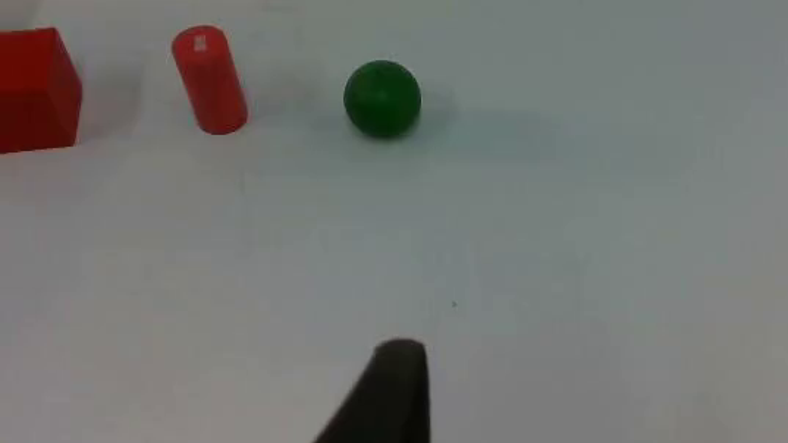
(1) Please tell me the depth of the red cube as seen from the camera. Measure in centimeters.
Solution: 47.4 centimeters.
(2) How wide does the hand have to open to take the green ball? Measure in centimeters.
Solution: 4.2 centimeters.
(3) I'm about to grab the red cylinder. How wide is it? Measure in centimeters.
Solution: 2.9 centimeters.
